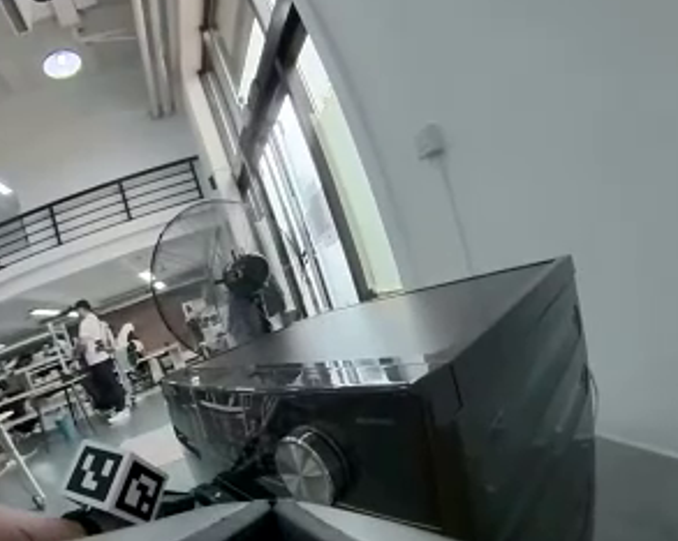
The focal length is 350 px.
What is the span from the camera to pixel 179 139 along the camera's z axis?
5.391 m

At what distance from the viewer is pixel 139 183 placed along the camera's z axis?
5096mm

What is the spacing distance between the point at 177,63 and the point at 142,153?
1.600m

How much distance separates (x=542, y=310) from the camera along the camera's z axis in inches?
14.61

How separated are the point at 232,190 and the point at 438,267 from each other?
13.405 ft

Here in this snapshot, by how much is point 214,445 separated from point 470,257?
36.46 inches

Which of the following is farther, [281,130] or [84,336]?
[84,336]

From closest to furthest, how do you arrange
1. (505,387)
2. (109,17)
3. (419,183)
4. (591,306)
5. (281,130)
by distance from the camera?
(505,387) → (591,306) → (419,183) → (281,130) → (109,17)

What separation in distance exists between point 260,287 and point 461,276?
771 mm

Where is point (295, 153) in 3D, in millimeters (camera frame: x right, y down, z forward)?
(-337, -957, 2832)

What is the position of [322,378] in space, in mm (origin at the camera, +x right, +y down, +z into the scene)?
(-11, 81, 256)

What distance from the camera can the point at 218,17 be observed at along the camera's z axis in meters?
3.624

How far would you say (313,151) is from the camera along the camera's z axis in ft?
7.902

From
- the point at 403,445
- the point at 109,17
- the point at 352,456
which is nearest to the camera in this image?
the point at 403,445

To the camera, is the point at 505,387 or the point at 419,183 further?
the point at 419,183

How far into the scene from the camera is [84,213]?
4722 millimetres

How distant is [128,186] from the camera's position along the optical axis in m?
5.042

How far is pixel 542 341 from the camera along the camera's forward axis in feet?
1.154

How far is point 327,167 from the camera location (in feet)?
7.715

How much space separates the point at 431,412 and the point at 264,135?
11.187 feet

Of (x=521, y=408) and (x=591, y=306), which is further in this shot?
(x=591, y=306)

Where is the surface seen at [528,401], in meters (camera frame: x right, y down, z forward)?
(0.177, 0.112, 0.295)

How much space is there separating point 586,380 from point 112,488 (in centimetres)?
65.9
